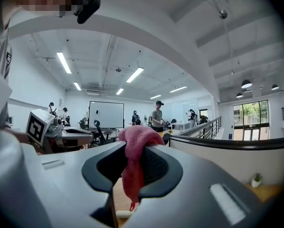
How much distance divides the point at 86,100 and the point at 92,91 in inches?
33.27

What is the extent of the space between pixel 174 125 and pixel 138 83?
3.986 m

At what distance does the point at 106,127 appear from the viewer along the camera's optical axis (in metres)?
2.360

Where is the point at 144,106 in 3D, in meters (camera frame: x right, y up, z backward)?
(0.196, 0.678, -6.382)

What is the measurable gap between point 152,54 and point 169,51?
2124mm

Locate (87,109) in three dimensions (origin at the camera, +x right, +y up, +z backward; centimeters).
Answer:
(-403.1, 25.7, -470.5)

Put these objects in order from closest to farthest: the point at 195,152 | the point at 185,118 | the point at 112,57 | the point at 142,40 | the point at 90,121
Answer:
the point at 195,152, the point at 142,40, the point at 90,121, the point at 112,57, the point at 185,118

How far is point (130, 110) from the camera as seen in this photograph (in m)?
5.856

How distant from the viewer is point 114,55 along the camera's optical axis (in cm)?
228.4

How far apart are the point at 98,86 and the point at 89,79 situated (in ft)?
3.440

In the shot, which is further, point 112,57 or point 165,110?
point 165,110

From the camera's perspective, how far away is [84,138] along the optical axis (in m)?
0.166

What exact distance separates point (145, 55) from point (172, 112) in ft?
14.828

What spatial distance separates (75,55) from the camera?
1680 mm

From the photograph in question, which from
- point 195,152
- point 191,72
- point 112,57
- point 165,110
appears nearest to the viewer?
point 195,152

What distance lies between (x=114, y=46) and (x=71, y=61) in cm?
209.7

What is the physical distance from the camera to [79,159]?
0.160ft

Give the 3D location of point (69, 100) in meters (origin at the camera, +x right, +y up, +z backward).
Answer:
(-5.363, 0.908, -4.045)

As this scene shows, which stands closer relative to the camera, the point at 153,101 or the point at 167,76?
the point at 167,76

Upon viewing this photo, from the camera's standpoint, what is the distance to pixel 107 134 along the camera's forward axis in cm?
237.7

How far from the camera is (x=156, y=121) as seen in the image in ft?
7.606

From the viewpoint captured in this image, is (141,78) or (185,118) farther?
(185,118)

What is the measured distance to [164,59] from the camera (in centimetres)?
274.5
